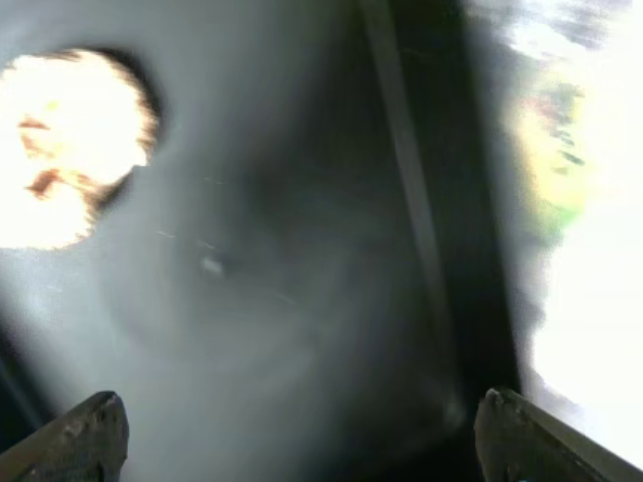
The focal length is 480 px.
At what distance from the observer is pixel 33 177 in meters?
0.132

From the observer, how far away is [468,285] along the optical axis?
21.2cm

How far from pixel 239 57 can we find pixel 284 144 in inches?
1.32

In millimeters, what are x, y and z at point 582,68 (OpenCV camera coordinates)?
(111, -73, 208)

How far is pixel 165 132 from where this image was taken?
16.2 cm

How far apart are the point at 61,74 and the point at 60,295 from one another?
7.7cm

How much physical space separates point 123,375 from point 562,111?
0.211 meters

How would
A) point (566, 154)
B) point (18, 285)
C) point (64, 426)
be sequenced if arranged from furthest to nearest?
point (566, 154), point (18, 285), point (64, 426)

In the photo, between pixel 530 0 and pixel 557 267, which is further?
pixel 557 267

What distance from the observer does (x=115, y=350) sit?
0.581ft

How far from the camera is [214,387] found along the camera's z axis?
195 millimetres

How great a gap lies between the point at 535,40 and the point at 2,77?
19.4 centimetres

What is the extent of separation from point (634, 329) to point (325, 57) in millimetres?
226

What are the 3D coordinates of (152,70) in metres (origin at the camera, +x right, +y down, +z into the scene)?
(-0.055, -0.056, 0.156)

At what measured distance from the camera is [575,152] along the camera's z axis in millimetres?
219

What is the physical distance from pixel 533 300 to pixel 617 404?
0.103m

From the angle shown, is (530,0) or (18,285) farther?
(530,0)

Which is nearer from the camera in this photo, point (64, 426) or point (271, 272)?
point (64, 426)

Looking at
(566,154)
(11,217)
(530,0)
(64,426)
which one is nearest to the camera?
(64,426)

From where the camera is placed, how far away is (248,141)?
0.172 m

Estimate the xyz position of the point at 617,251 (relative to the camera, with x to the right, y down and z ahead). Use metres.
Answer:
(0.149, 0.005, 0.247)

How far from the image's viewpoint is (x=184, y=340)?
18.5 cm

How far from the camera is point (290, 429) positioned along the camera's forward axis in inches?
8.38
